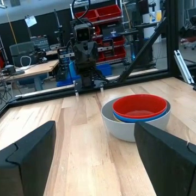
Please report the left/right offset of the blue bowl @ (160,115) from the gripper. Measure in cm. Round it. right: 15 cm
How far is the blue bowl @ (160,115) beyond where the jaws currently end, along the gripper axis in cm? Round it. ~23 cm
